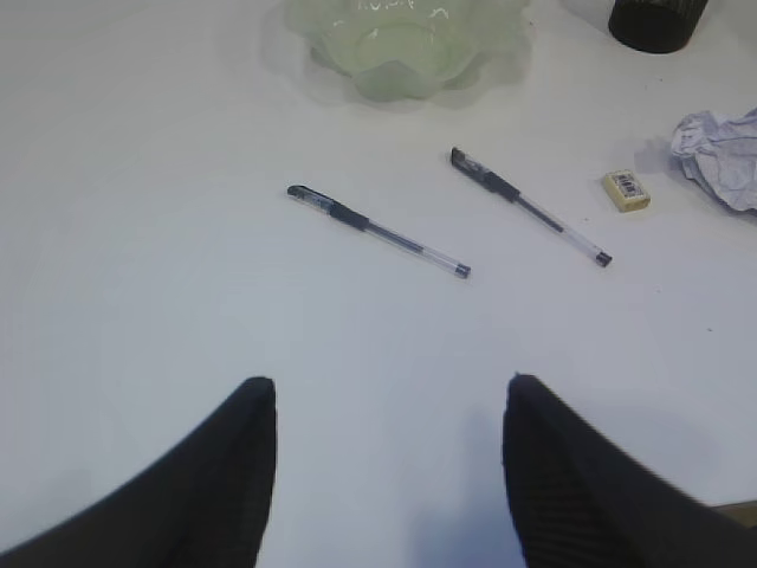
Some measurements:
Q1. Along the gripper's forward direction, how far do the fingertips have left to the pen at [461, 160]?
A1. About 36.2 cm.

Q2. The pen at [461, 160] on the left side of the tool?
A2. No

